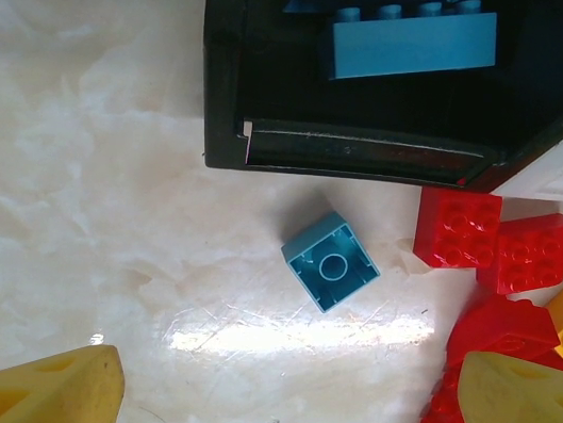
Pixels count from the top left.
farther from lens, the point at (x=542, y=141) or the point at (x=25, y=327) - the point at (x=25, y=327)
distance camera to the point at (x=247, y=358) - 216 millimetres
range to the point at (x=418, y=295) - 220 millimetres
